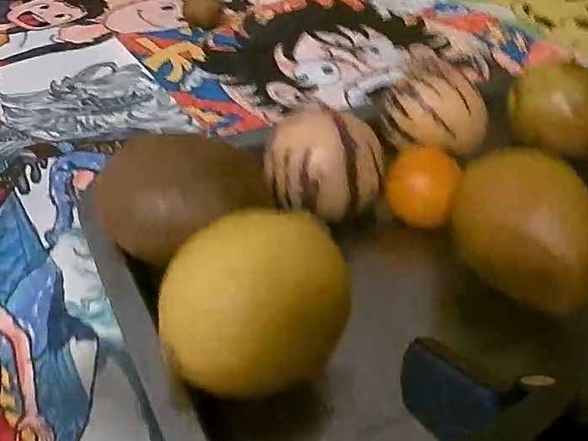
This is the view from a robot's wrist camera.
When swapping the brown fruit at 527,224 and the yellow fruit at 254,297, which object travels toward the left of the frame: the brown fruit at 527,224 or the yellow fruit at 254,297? The brown fruit
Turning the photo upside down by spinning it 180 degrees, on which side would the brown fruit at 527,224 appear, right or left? Left
